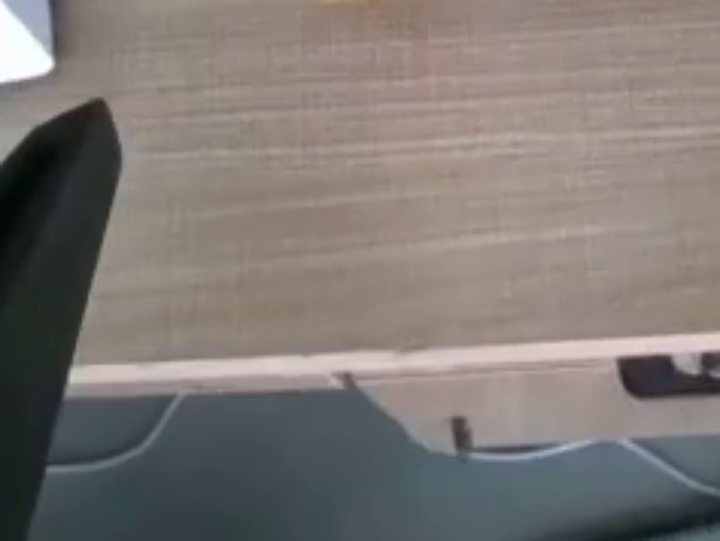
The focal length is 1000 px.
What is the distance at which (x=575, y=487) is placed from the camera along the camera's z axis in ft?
3.248

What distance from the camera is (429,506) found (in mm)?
1003

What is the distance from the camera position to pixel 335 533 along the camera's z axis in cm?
100.8

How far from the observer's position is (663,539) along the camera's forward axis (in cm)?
96.7

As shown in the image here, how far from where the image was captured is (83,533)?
104.0 cm

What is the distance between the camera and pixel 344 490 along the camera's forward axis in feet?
3.342

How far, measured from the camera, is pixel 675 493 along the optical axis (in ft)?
3.204

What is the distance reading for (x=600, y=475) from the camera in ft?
3.253
